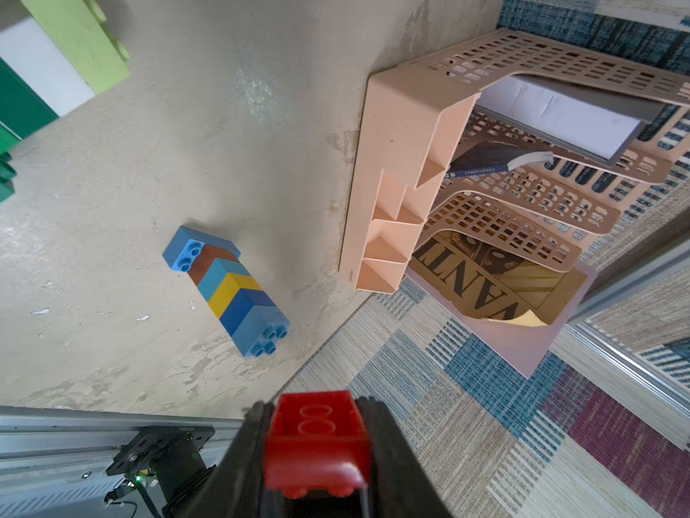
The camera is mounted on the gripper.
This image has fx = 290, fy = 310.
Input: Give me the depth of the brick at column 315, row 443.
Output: About 3.1 inches from the camera.
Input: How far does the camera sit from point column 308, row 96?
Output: About 10.1 inches.
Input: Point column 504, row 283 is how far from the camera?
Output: That's 19.3 inches.
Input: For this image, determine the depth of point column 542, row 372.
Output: 29.2 inches.
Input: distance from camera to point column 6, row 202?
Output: Around 5.7 inches.
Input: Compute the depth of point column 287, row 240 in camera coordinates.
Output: Depth: 14.2 inches.
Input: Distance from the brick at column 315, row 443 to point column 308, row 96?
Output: It's about 10.2 inches.
